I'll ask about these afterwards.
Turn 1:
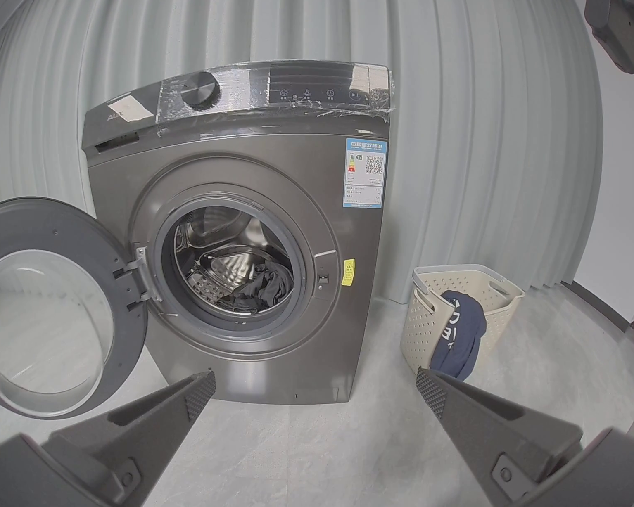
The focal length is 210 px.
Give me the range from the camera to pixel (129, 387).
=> Around 52.5 cm
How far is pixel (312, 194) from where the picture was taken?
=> Around 34.0 cm
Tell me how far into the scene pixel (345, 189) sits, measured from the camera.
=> Around 33.7 cm
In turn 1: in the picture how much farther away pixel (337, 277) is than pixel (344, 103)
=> Around 12.4 cm
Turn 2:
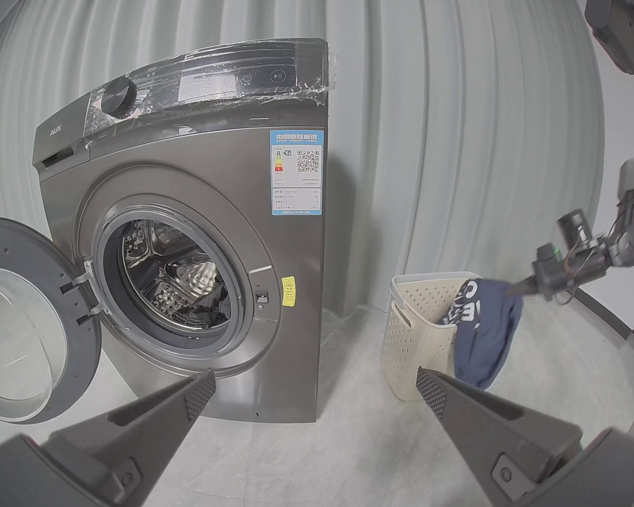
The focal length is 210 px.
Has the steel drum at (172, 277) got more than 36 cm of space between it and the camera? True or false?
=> True
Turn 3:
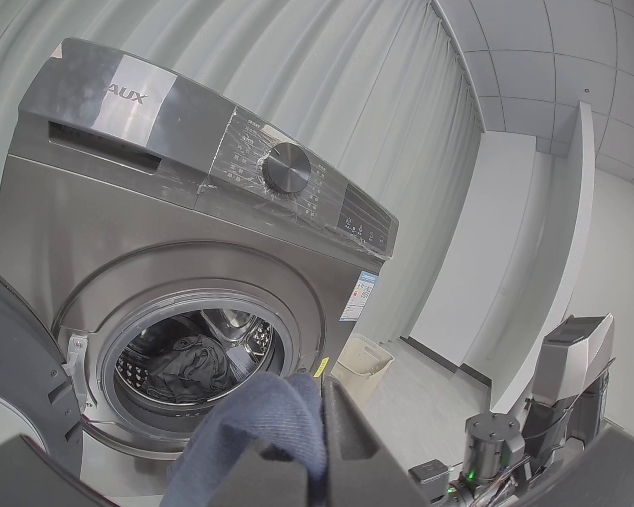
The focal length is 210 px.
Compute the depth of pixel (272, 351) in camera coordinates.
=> Around 40.4 cm
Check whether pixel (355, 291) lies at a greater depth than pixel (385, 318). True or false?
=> False
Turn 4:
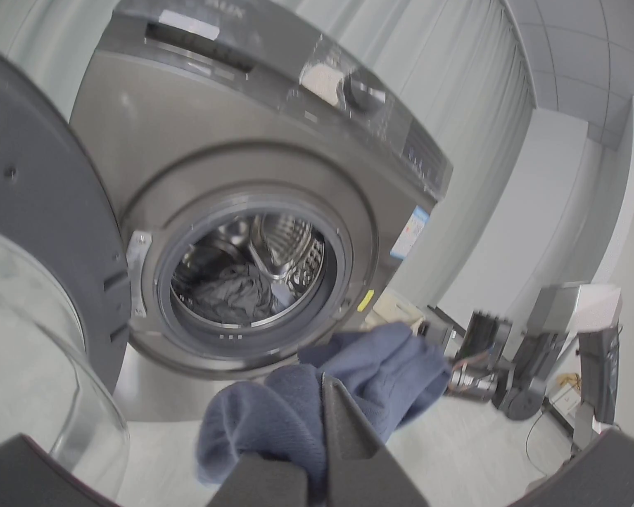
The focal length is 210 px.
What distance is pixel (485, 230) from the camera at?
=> Around 203.2 cm
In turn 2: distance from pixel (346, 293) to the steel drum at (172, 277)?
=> Around 69.8 cm
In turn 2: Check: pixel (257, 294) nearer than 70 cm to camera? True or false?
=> True
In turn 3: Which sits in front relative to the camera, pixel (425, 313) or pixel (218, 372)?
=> Pixel (218, 372)
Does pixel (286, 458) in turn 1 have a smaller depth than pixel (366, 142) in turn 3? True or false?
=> True
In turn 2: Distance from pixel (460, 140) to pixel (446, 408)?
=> Around 97.9 cm
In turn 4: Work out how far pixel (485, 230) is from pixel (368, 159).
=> Around 251.8 cm
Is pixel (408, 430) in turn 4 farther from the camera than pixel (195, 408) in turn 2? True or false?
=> True
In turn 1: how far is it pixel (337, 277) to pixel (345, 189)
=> Around 16.1 cm
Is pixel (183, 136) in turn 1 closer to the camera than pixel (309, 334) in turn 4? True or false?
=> True
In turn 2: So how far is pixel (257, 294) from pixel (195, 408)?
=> Around 27.0 cm
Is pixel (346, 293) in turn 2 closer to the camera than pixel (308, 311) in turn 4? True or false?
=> False
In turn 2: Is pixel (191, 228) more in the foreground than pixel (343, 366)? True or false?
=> True
